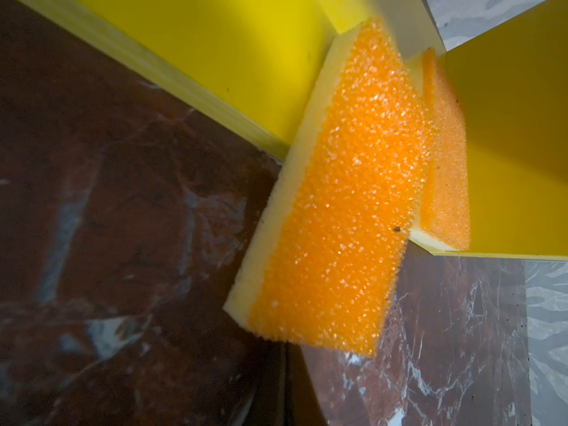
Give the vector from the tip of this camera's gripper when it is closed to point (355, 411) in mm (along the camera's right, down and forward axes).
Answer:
(39, 48, 33)

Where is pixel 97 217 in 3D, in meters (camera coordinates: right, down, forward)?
(-0.051, 0.001, 0.065)

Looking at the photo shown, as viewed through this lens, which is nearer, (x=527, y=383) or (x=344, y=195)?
(x=344, y=195)

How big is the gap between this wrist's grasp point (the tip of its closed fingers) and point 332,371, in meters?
0.04

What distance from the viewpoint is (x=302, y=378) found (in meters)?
0.07

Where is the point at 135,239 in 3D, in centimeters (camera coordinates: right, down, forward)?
(-4.4, 0.7, 7.1)

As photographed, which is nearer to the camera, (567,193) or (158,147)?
(158,147)

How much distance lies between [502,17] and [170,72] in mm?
407

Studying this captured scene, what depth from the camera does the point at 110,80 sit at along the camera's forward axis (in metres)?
0.07

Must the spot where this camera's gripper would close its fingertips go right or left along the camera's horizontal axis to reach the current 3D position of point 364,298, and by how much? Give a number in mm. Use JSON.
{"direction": "right", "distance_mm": 32}

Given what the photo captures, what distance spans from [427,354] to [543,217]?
123 mm

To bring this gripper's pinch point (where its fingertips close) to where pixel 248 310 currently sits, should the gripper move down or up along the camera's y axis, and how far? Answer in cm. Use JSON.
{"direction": "up", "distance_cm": 2.3}

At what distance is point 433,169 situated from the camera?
0.14m

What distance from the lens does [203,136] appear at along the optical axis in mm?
86

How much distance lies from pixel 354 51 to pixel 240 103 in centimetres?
4.9

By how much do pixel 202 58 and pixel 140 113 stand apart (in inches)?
1.01

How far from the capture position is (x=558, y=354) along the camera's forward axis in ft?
1.70

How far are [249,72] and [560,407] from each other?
0.82 metres

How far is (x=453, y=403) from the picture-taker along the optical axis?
0.21m

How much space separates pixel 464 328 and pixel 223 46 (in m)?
0.32

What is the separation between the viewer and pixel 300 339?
3.07 inches

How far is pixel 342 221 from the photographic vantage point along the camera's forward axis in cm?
8.6

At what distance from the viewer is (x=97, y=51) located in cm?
6.8

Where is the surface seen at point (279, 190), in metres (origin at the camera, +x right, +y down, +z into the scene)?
(-0.002, -0.007, 0.083)

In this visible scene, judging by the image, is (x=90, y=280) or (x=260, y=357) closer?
(x=90, y=280)

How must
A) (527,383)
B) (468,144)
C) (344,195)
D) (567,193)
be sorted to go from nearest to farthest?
(344,195)
(567,193)
(468,144)
(527,383)

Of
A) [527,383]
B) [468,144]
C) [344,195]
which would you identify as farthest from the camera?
[527,383]
